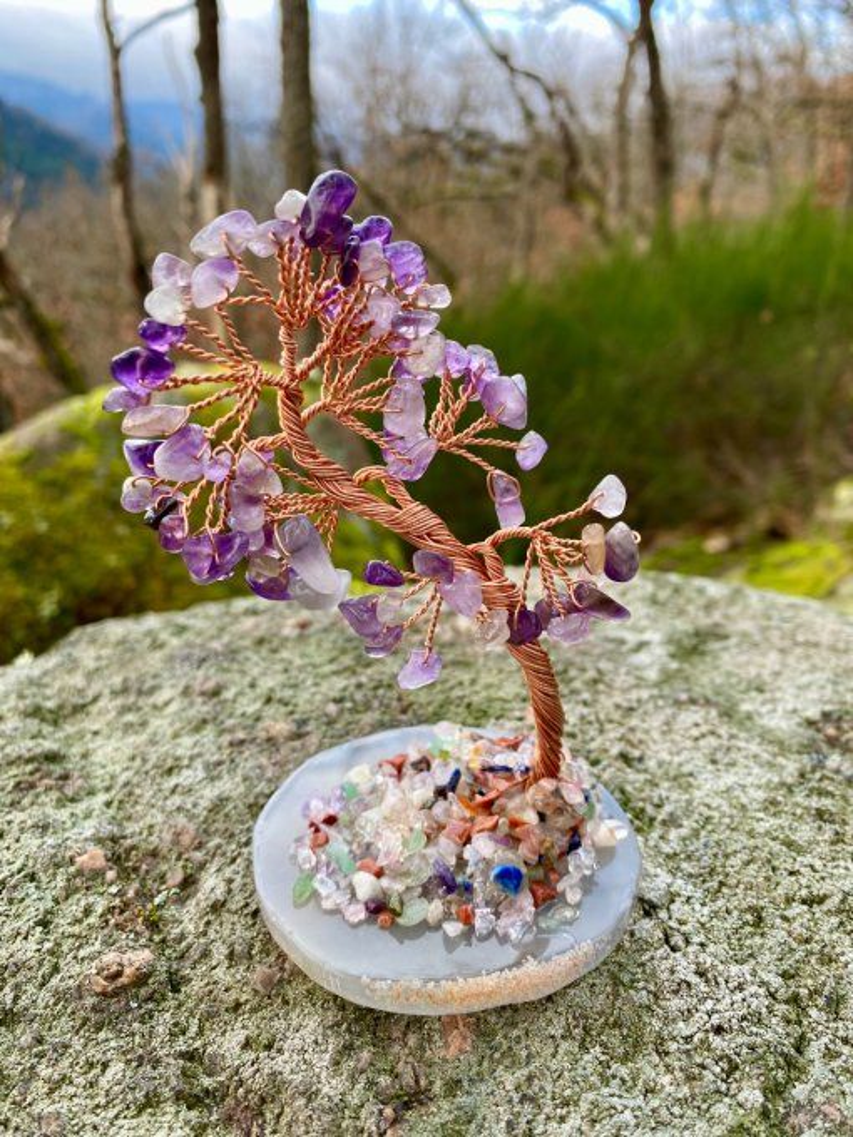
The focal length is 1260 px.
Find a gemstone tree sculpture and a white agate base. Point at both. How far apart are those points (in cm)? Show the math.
Gemstone tree sculpture: pixel (380, 405), depth ≈ 24.6 cm
White agate base: pixel (422, 947), depth ≈ 26.1 cm
Difference across the image ≈ 11.0 cm
Depth difference = 26.1 − 24.6 = 1.5 cm
Distance = √(difference across the image² + depth difference²) = √(11.0² + 1.5²) = 11.1 cm
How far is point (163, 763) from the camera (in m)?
0.34
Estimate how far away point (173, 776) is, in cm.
32.9
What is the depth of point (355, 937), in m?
0.26
